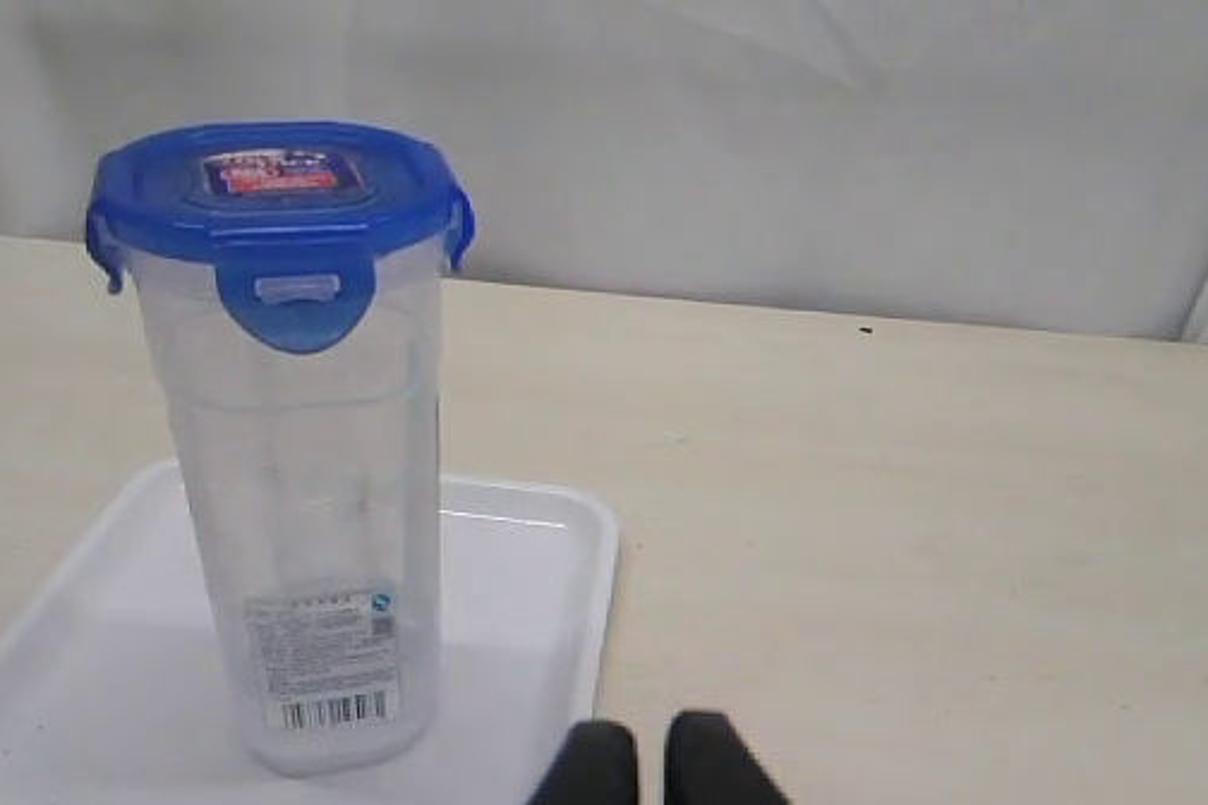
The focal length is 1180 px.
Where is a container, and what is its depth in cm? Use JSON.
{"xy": [312, 513], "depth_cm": 30.5}
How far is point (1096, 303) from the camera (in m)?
0.67
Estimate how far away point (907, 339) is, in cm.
66.2
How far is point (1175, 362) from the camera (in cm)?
65.8
